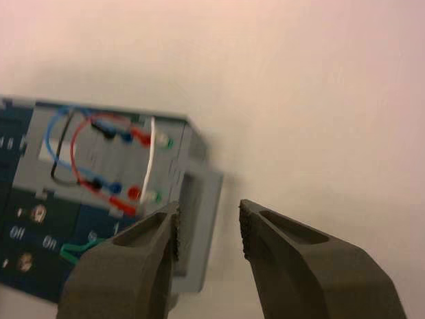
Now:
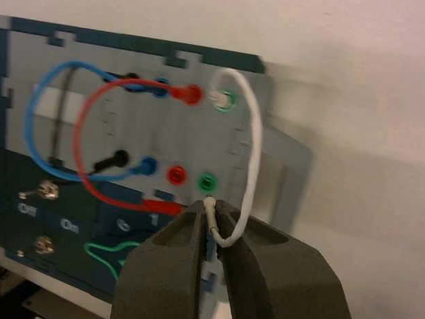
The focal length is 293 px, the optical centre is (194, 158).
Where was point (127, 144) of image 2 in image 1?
[103, 173]
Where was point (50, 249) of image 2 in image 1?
[29, 265]
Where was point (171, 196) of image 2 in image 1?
[131, 209]
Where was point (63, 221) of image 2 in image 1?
[44, 241]
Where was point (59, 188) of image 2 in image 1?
[47, 209]
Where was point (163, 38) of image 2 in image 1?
[131, 110]
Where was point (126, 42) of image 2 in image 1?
[108, 112]
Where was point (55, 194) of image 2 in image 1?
[43, 216]
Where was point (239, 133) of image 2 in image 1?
[175, 162]
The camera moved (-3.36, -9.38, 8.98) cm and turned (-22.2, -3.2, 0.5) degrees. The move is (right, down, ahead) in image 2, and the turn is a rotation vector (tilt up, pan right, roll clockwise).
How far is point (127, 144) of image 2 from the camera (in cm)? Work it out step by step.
Same point in image 1: (103, 173)
Lens distortion: small
Without the rotation = (103, 173) rotated by (22.2, 3.2, -0.5) degrees = (116, 57)
Shift in y = 57 - 144 = -87 px
Pixels from centre = 57 - 158 = -101 px
Depth = (focal length × move down - pixels from centre × move ahead) / shift = (293 × (-9.38) - (-101) × 8.98) / (-87) = (-2748.34 - (-906.98)) / (-87) = -1841.36 / (-87) = 21.2 cm
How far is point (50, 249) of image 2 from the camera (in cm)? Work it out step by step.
Same point in image 1: (29, 265)
Lens distortion: small
Without the rotation = (29, 265) rotated by (22.2, 3.2, -0.5) degrees = (59, 147)
Shift in y = 147 - 249 = -102 px
Pixels from centre = 147 - 158 = -11 px
Depth = (focal length × move down - pixels from centre × move ahead) / shift = (293 × (-9.38) - (-11) × 8.98) / (-102) = (-2748.34 - (-98.78)) / (-102) = -2649.56 / (-102) = 26.0 cm
